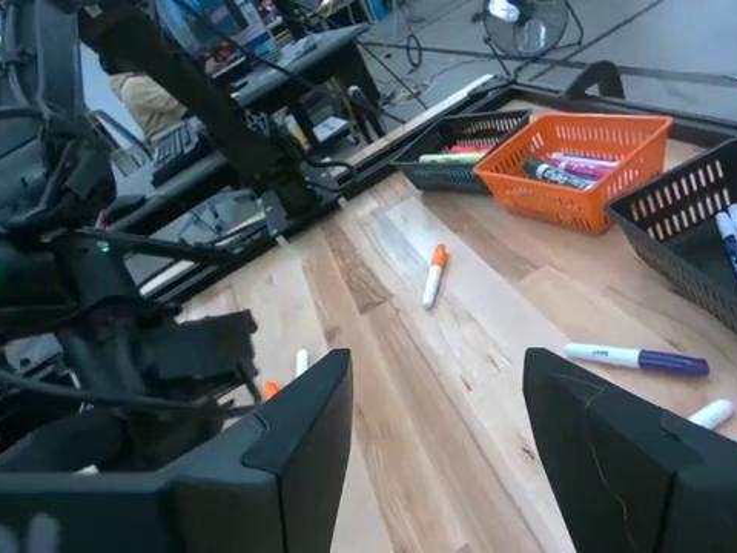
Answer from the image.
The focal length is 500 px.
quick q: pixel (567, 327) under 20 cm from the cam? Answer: No
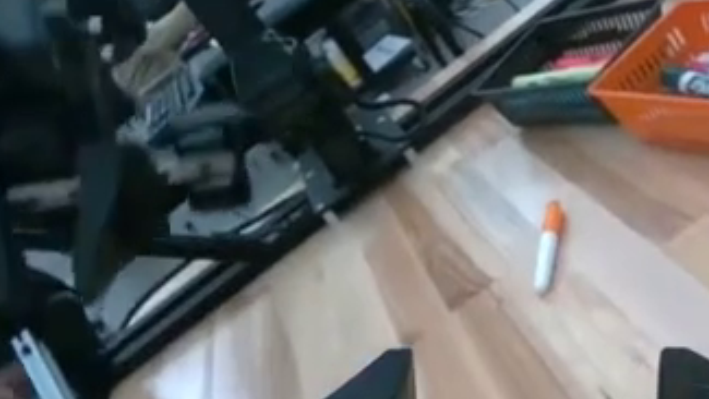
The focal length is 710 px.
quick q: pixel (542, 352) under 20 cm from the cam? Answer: No
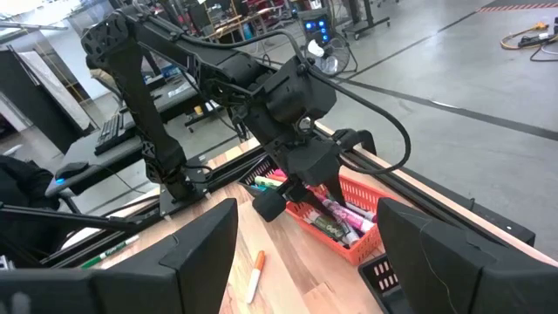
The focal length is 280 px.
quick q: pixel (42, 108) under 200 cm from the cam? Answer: No
